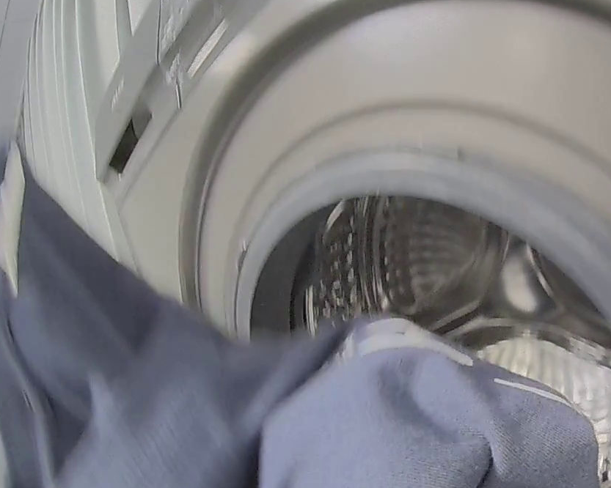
Is the point at (290, 22) farther from the camera than the point at (212, 128), or is it the other way around? Answer in a sentence.
The point at (212, 128) is further away.
Is the point at (185, 102) nearer the camera than the point at (505, 283), or is it the reverse? Tell me briefly.
Should be the point at (185, 102).
hey which is further back, the point at (588, 244) or the point at (337, 50)
Answer in a sentence.
I'd go with the point at (337, 50).
How far is the point at (601, 54) from me, looking through this camera (centimetres)? Answer in a sentence.
That's 10.1 cm.
how far away is the point at (505, 283) from the point at (588, 244)
Report lengths in centimetres. Tell me briefly.
Around 34.2 cm.
Not the pixel distance, the real one: how far is the point at (337, 50) from the point at (601, 54) (centimetres)? Tell me briefly.
~12.2 cm
